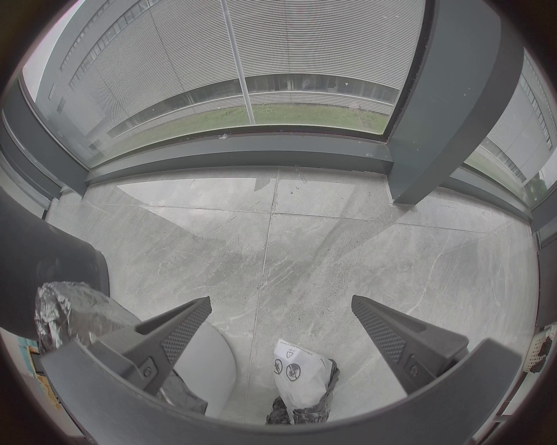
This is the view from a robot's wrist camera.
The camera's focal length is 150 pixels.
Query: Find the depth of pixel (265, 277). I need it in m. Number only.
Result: 0.249
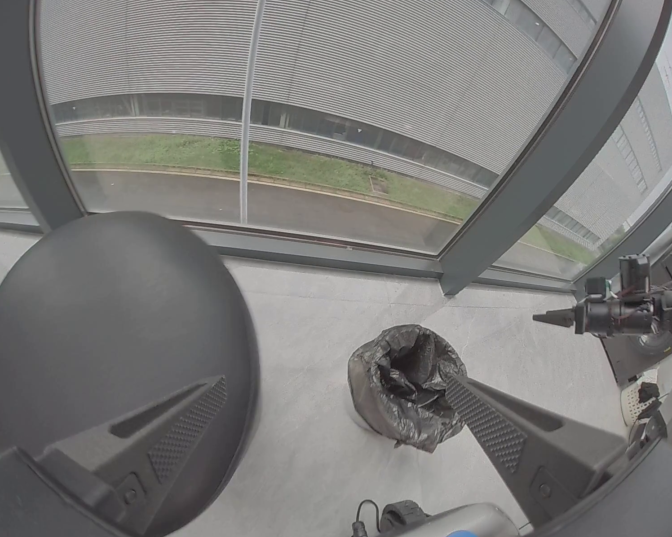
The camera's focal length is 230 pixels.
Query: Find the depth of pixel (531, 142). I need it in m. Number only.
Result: 0.487
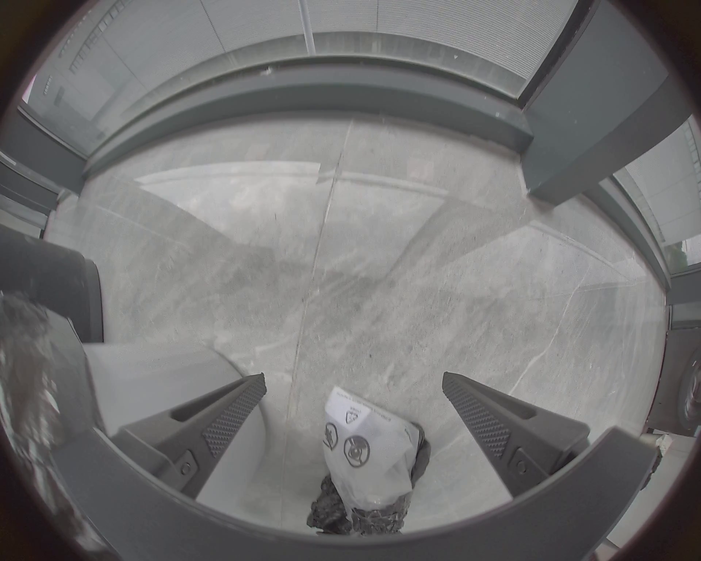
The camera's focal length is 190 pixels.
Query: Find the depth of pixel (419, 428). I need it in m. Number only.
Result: 0.176
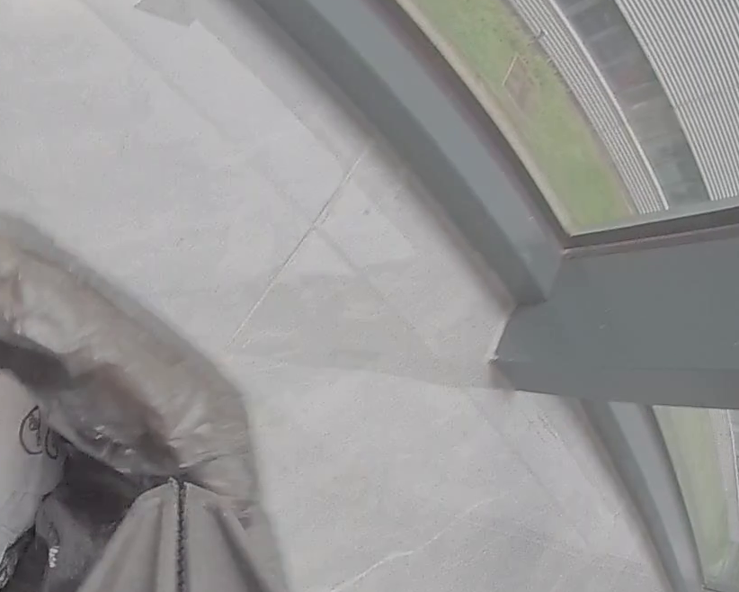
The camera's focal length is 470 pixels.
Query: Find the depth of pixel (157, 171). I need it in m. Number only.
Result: 0.291
